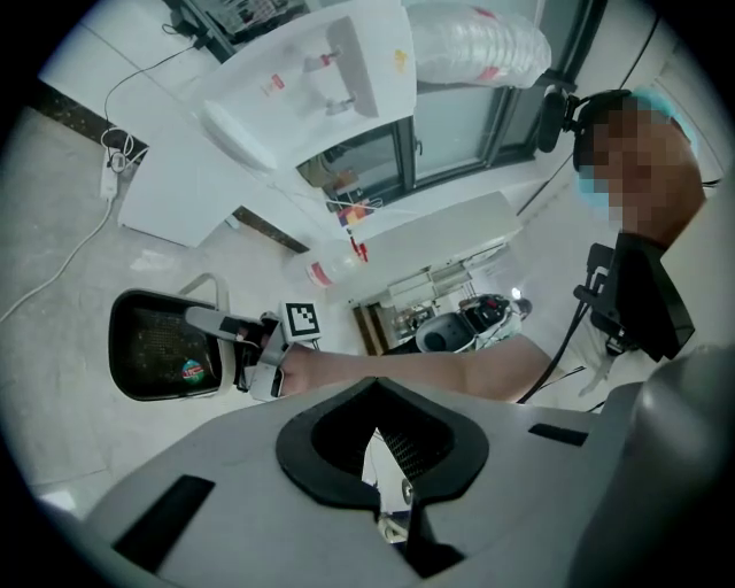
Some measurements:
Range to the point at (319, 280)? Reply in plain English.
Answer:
Relative to the camera, the point at (319, 280) sits at a depth of 102.6 cm.
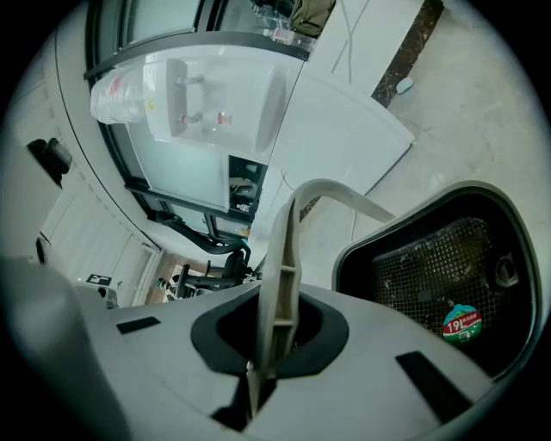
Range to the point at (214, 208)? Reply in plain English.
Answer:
Relative to the camera, the point at (214, 208) sits at a depth of 167.6 cm.
